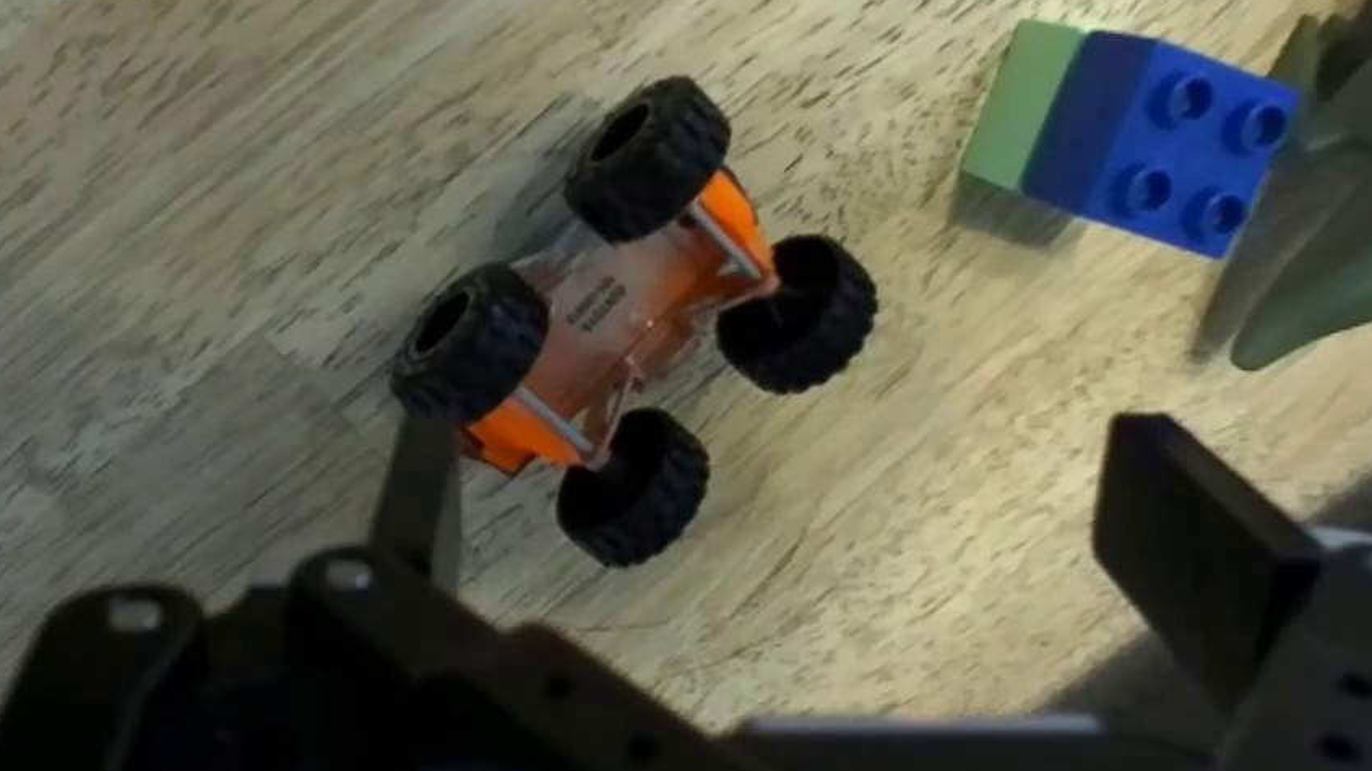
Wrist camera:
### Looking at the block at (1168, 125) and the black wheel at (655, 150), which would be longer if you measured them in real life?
block

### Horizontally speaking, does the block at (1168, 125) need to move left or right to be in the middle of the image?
left

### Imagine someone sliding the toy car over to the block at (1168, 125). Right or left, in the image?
right

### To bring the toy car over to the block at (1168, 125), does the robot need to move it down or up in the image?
up

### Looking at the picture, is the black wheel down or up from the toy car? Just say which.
up

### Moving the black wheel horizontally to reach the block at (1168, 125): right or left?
right

